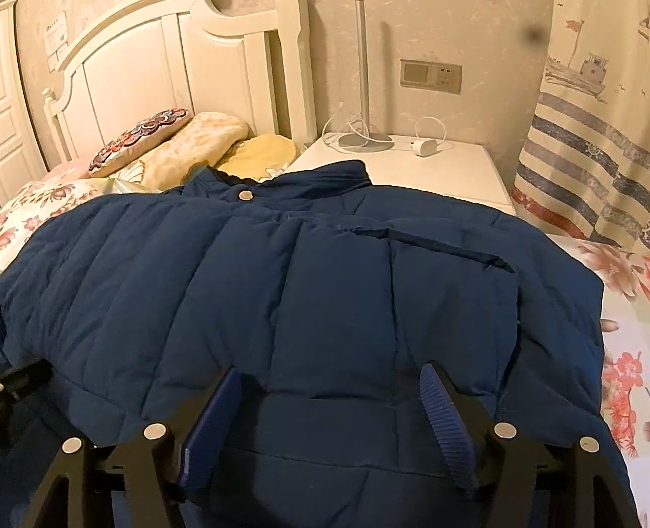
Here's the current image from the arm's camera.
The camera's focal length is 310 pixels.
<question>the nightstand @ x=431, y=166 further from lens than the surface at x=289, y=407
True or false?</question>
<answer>True</answer>
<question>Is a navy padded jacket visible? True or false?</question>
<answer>True</answer>
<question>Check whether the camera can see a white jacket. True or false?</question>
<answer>False</answer>
